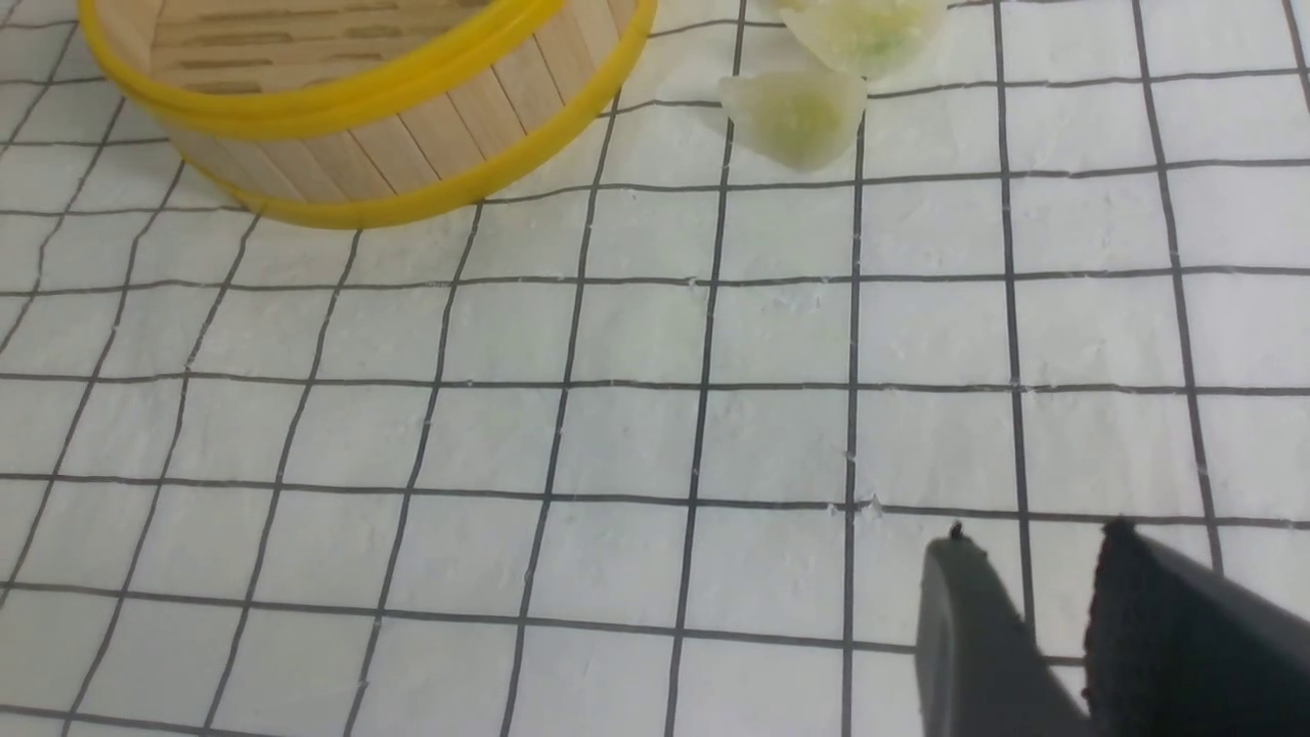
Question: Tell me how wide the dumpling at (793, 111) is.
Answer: About 1.3 inches

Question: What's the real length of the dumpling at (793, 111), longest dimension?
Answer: About 1.8 inches

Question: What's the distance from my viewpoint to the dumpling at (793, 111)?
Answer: About 13.0 inches

